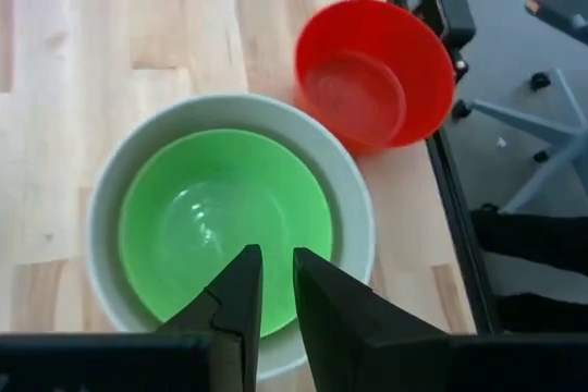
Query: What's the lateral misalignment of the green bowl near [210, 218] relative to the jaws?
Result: It comes to 3.4 centimetres left.
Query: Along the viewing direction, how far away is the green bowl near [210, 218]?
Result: 23.9 centimetres, roughly.
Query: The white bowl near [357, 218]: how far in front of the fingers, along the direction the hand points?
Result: It's 8.1 centimetres.
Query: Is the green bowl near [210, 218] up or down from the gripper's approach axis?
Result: The gripper should go down.
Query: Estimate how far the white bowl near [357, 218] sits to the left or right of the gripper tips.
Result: Maybe 5.0 centimetres right.
